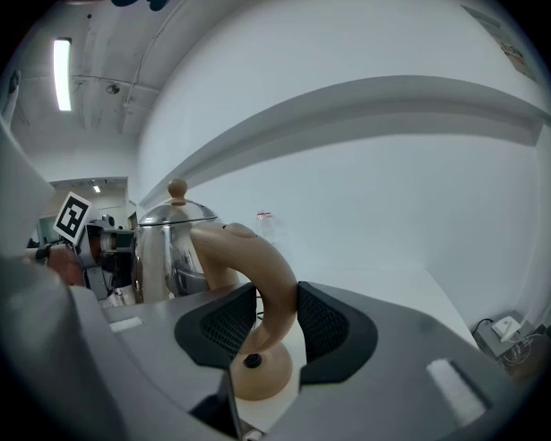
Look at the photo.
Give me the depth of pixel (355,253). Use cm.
44.6cm.
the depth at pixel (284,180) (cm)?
52.7cm.
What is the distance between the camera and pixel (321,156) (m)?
0.436m.
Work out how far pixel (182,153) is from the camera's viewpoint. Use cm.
76.7cm.
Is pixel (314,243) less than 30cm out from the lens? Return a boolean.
False
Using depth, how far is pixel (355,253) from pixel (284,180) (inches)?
15.3in.
